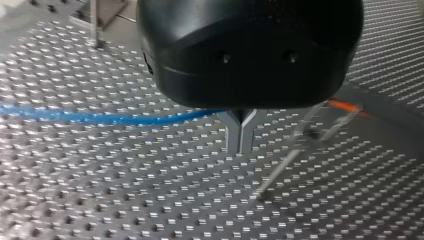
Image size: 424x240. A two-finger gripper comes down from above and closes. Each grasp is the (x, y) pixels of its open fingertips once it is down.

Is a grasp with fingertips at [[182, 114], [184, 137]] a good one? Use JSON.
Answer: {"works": false, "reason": "off_balance"}

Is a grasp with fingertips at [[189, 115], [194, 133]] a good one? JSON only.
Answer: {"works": false, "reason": "off_balance"}

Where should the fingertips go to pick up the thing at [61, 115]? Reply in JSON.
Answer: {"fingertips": [[124, 137], [125, 113]]}

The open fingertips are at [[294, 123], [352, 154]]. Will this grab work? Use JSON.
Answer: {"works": true}

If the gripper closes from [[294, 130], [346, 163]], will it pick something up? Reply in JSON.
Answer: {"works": false, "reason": "slips"}

